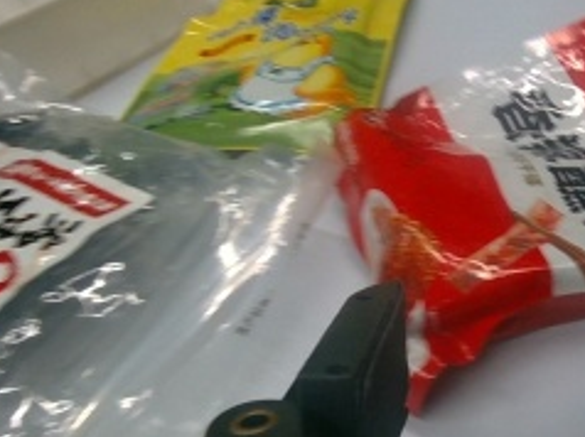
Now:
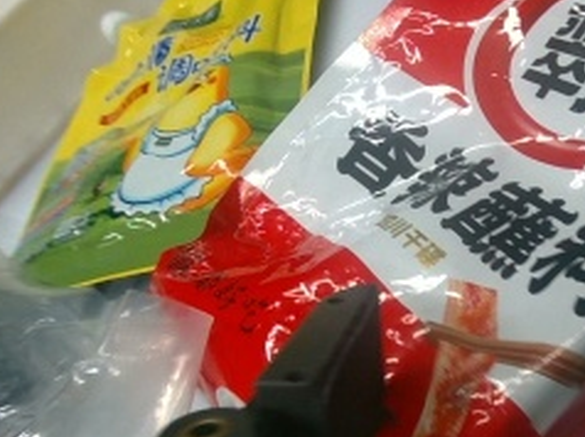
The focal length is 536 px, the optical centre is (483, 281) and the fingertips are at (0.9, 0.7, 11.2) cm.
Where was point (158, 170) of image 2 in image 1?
[271, 88]
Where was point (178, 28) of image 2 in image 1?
[280, 4]
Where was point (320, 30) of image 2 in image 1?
[401, 32]
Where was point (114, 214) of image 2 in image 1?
[232, 109]
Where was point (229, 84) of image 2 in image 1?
[332, 47]
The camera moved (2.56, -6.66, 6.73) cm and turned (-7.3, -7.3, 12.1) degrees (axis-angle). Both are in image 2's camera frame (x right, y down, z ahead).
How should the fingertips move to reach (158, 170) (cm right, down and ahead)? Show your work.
In image 1: (271, 88)
Lens distortion: small
Without the rotation = (271, 88) rotated by (7.3, 7.3, -12.1) degrees = (296, 61)
Parallax in x = 296 - 158 = 138 px
Pixels from centre = 296 - 483 = -187 px
Depth = (focal length · move right - pixels from centre · move ahead) / parallax = (536 · 2.56 - (-187) · 6.73) / 138 = (1372.16 - (-1258.51)) / 138 = 2630.67 / 138 = 19.1 cm
Right of the camera = (x - centre x) · depth / focal length = (158 - 483) · 19.1 / 536 = -11.6 cm
Down from the camera = (y - centre y) · depth / focal length = (170 - 281) · 19.1 / 536 = -4.0 cm
From the fingertips = (right, down, depth) - fingertips = (-11.6, -4.0, 19.1) - (0.9, 0.7, 11.2) = (-12.5, -4.7, 7.9) cm
Would the fingertips close on that exact spot? no
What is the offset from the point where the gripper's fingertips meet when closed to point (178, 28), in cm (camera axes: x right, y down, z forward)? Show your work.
In image 1: (280, 4)
Lens distortion: small
Without the rotation = (280, 4) rotated by (7.3, 7.3, -12.1) degrees = (282, -28)
Parallax in x = 282 - 178 = 104 px
Pixels from centre = 282 - 483 = -201 px
Depth = (focal length · move right - pixels from centre · move ahead) / parallax = (536 · 2.56 - (-201) · 6.73) / 104 = (1372.16 - (-1352.73)) / 104 = 2724.89 / 104 = 26.2 cm
Right of the camera ≈ -15.1 cm
Down from the camera ≈ -12.6 cm
From the fingertips = (right, down, depth) - fingertips = (-15.1, -12.6, 26.2) - (0.9, 0.7, 11.2) = (-16.0, -13.3, 15.0) cm
Would the fingertips close on that exact spot? no
